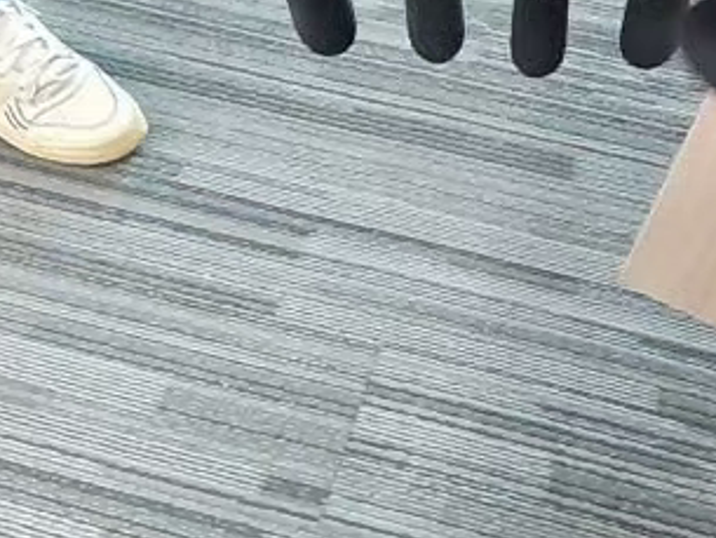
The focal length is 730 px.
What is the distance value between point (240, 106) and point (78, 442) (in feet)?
0.976

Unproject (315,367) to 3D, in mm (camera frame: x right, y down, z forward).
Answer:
(-28, 69, 536)

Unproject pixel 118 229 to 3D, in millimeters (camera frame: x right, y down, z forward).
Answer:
(-184, -32, 605)

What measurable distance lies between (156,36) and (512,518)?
526 mm

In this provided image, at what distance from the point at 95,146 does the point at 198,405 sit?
227 millimetres

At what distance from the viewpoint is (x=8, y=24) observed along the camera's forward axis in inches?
23.54

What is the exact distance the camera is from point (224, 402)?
0.531 meters

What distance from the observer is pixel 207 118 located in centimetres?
65.3

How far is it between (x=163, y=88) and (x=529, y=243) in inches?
13.96

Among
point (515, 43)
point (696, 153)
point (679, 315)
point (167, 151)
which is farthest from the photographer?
point (167, 151)

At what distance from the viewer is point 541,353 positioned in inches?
20.49

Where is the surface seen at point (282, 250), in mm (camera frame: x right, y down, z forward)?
(-56, -15, 583)

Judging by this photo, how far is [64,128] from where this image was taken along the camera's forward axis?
603 mm

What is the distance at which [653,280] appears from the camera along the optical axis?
0.497 m

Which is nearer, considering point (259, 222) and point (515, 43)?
point (515, 43)

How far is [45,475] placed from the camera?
522mm

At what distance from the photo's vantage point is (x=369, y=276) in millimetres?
565

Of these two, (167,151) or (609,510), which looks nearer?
(609,510)

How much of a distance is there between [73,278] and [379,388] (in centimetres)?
24.6

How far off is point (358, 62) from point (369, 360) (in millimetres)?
289

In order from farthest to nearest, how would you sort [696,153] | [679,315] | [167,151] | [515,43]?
[167,151] > [679,315] > [696,153] > [515,43]

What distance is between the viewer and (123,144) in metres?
0.620

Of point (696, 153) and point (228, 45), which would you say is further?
point (228, 45)
